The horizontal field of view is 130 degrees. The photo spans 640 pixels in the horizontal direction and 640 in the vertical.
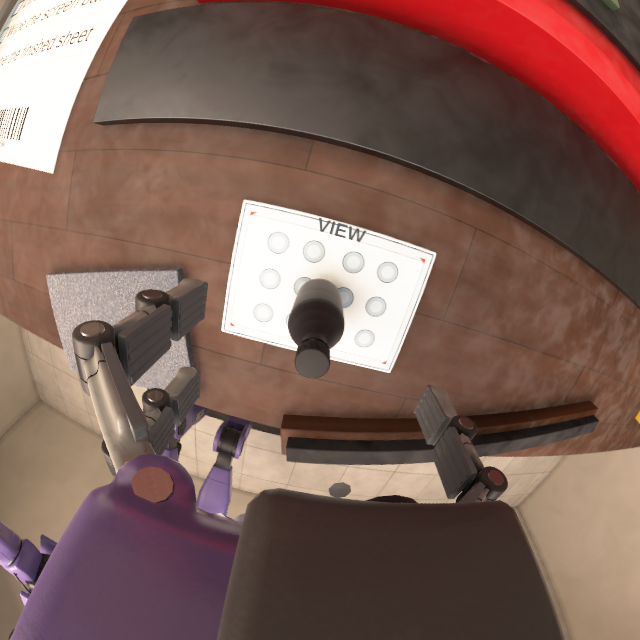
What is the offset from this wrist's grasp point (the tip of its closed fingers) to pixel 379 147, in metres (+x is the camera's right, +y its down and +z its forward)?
(0.061, -0.199, 0.084)

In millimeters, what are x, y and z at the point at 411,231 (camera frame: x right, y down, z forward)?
(100, -97, 287)

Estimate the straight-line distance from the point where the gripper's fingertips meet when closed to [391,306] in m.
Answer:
0.19

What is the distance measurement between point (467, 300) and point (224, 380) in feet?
1.10

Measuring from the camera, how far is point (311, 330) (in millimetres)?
212

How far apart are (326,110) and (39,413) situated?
2.72m

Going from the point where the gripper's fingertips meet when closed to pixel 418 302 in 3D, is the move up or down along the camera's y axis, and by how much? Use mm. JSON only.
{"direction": "up", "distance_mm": 50}

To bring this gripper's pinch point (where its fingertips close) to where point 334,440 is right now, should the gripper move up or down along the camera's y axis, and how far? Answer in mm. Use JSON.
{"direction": "down", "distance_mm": 132}

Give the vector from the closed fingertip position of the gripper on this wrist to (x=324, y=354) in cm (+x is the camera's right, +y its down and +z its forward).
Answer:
(0.6, -0.8, 3.0)

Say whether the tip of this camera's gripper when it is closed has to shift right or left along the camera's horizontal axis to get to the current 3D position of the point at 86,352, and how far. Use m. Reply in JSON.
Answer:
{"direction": "left", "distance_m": 0.066}

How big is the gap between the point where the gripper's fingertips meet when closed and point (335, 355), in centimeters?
19.0

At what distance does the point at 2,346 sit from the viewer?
3.435 feet

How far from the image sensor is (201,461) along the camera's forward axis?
59.87 inches

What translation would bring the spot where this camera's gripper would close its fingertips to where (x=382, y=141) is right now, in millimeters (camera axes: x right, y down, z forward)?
(64, -205, 82)

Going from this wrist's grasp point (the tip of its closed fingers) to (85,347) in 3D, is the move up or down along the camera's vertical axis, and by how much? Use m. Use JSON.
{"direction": "up", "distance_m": 0.022}

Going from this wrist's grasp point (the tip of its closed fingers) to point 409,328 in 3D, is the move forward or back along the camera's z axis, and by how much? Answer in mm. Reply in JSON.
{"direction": "forward", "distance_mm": 178}

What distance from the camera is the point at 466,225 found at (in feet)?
0.92

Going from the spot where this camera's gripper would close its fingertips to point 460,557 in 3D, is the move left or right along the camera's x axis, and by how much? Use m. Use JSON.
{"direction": "right", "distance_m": 0.016}

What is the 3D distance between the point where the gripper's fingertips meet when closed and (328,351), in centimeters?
4.1

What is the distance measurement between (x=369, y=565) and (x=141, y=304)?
0.361 ft
